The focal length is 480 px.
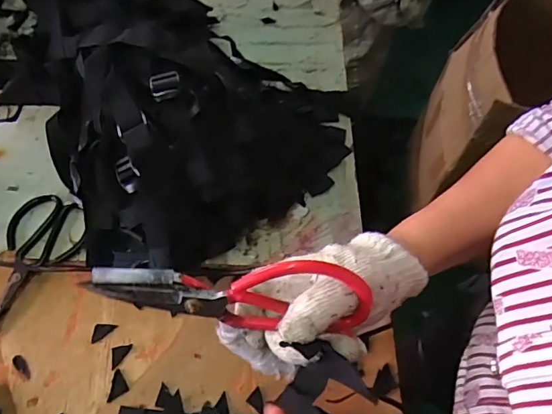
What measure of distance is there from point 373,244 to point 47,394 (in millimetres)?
372

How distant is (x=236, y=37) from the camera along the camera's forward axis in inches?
29.31

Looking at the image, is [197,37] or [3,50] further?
[3,50]

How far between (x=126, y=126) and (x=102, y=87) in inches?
2.12

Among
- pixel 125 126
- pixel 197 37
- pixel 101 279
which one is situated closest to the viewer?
pixel 101 279

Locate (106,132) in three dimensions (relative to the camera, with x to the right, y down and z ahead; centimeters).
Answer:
(-17.8, -7.7, 49.1)

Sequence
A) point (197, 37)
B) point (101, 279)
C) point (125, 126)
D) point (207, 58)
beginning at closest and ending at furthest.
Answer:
point (101, 279) < point (125, 126) < point (207, 58) < point (197, 37)

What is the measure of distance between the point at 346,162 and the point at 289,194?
106mm

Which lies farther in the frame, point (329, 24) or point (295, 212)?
point (329, 24)

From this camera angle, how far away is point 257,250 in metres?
0.573

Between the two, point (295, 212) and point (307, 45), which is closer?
point (295, 212)

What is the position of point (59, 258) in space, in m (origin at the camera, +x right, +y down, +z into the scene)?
(-0.258, 0.062, 0.546)

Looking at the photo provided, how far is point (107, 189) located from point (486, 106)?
0.766m

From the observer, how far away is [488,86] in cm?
98.3

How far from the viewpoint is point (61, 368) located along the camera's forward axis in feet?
1.610

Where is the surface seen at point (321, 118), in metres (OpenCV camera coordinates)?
(0.061, -0.121, 0.680)

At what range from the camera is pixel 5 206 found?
1.905ft

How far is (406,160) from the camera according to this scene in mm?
1486

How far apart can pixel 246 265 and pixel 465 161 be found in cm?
65.5

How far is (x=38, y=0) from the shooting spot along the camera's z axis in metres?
0.570

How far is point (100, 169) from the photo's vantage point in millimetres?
500

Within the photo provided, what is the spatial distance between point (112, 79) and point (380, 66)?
3.924ft

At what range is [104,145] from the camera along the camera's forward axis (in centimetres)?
49.4
